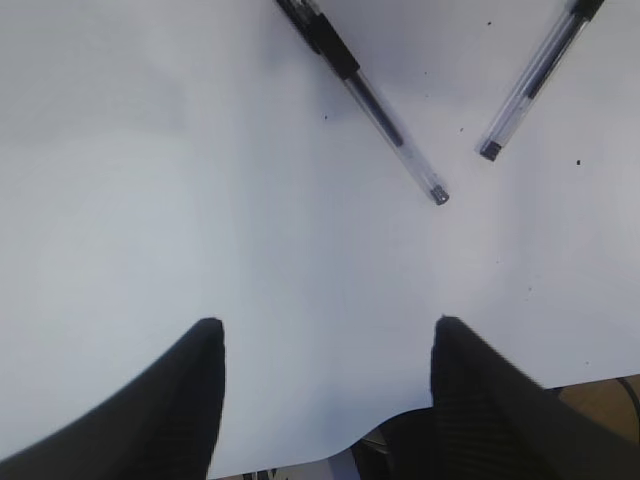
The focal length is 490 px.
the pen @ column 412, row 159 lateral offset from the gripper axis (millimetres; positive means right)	45
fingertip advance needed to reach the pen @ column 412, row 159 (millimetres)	153
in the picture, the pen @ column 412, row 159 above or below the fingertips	above
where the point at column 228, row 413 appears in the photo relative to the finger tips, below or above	below
